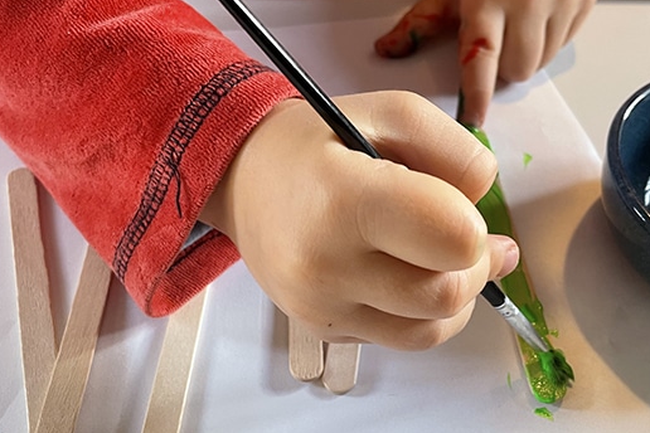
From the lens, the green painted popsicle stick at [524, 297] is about 14.3 inches away.
